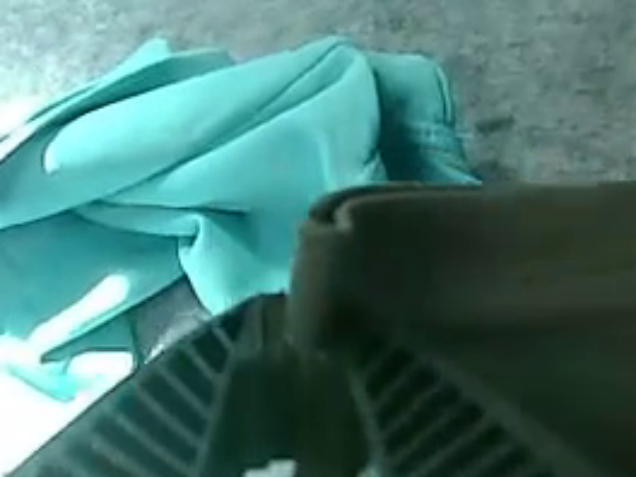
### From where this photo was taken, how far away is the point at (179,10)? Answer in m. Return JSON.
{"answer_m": 0.413}

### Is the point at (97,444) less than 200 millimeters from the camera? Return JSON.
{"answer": true}

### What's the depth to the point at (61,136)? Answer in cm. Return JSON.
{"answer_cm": 32.5}

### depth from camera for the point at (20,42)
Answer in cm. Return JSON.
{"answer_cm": 43.2}

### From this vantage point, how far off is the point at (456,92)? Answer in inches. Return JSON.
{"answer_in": 14.1}

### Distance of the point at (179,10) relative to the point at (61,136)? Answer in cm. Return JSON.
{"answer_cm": 10.7}

